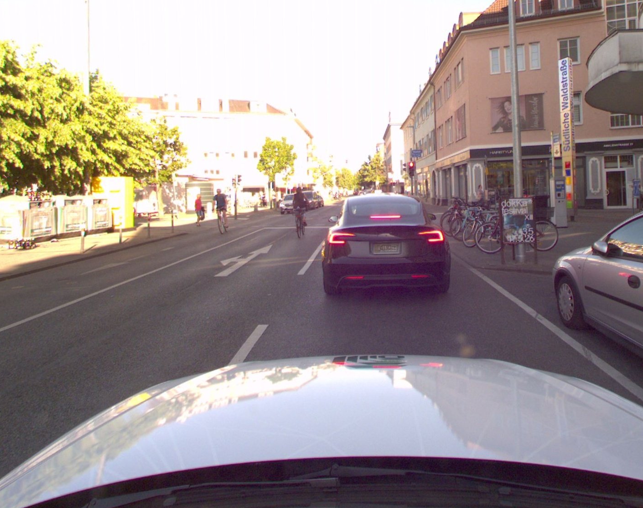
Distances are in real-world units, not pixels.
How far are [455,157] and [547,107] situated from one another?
7419mm

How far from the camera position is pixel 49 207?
16.2m

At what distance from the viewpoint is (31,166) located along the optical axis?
1735 centimetres

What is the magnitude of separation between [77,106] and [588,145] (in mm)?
25233

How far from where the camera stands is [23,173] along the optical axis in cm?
1744

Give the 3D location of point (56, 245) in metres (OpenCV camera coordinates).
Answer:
(-8.84, -0.40, 16.01)

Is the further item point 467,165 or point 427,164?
point 427,164

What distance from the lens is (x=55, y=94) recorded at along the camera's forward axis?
16.5 metres

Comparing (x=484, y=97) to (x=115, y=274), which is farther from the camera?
(x=484, y=97)

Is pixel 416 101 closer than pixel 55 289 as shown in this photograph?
No

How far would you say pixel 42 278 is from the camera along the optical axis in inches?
393

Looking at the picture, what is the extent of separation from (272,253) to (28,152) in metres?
10.2

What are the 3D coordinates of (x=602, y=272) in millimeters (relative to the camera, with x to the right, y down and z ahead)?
(2552, 167, 3843)

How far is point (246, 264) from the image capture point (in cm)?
967

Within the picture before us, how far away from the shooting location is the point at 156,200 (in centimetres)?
3671

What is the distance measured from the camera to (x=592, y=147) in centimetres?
2287

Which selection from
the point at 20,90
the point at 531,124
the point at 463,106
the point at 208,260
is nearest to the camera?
the point at 208,260

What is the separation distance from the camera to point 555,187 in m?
13.7

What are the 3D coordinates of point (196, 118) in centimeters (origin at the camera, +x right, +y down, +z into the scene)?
(-2207, -2411, 7908)

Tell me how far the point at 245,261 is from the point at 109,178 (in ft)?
43.7

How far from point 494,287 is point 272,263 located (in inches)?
188

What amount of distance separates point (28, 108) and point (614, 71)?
17.5 m

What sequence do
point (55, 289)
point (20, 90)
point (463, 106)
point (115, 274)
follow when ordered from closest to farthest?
point (55, 289) → point (115, 274) → point (20, 90) → point (463, 106)
